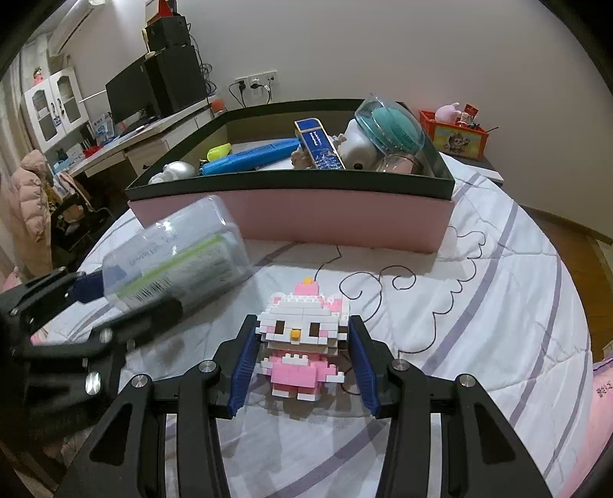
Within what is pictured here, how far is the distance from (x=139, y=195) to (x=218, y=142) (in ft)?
0.59

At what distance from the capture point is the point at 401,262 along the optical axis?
0.15 m

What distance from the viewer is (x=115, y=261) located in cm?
10.1

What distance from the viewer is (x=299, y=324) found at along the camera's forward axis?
0.328ft

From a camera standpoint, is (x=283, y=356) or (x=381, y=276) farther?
(x=381, y=276)

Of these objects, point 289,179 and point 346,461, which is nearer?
point 346,461

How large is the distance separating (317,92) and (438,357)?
1260 mm

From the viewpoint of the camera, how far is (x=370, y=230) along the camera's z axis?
15.0 centimetres

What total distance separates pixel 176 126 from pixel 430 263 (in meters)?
1.11

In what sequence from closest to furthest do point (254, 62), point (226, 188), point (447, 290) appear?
1. point (447, 290)
2. point (226, 188)
3. point (254, 62)

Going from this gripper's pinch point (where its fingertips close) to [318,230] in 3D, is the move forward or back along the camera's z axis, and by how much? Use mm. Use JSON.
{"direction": "forward", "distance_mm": 31}

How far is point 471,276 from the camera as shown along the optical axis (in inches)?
5.08

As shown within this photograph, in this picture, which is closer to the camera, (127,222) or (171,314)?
(171,314)

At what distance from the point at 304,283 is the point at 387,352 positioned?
2.29 inches

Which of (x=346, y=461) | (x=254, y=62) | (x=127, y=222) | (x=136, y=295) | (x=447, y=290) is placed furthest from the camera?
(x=254, y=62)

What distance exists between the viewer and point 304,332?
3.85 inches

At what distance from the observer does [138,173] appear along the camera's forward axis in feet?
3.00

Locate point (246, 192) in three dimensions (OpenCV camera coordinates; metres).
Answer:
(-0.037, -0.046, 0.149)

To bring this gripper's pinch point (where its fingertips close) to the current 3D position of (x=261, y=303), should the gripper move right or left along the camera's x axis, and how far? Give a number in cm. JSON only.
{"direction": "left", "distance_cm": 2.6}

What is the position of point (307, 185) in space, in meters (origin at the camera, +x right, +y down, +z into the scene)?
(0.004, -0.046, 0.136)

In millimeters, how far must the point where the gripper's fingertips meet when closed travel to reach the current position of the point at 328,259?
51

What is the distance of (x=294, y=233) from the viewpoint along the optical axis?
0.17 m

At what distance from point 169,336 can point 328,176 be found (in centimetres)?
14.1

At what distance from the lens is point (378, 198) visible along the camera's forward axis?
0.13m

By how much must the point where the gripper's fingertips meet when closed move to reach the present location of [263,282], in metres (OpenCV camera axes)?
(-0.026, -0.023, 0.023)

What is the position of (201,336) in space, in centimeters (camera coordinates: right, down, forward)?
(-6.1, 4.5, 13.1)

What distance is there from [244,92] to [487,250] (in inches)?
52.70
